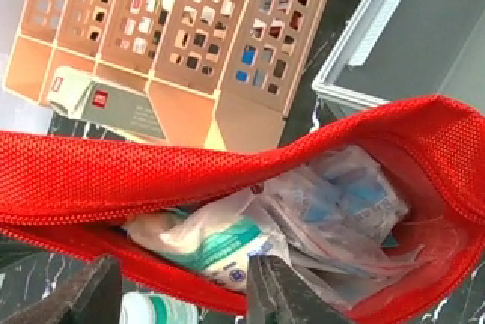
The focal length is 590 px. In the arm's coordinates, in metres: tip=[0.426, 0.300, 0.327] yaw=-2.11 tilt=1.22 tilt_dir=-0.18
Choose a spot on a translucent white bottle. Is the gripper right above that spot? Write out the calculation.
Translucent white bottle: pixel (151, 318)
Where the gripper would land: (330, 276)
Gap right in the picture ~ -0.284 m
Gap up in the picture ~ -0.017 m
Picture right, in the arm's axes = (cos(yaw), sin(yaw)) = (cos(-2.11), sin(-2.11)) = (-0.513, -0.858)
Picture up, in the arm's axes = (-sin(yaw), cos(yaw)) = (0.858, -0.513)
Move = gap right * picture right + gap up * picture up = -0.284 * (-0.513, -0.858) + (-0.017) * (0.858, -0.513) = (0.131, 0.252) m
Target = tip + move = (0.426, 0.300) + (0.131, 0.252) = (0.557, 0.552) m
Distance to move = sqrt(0.131**2 + 0.252**2) = 0.284 m
Lined up (within 0.02 m)? 0.284 >= 0.02, so no
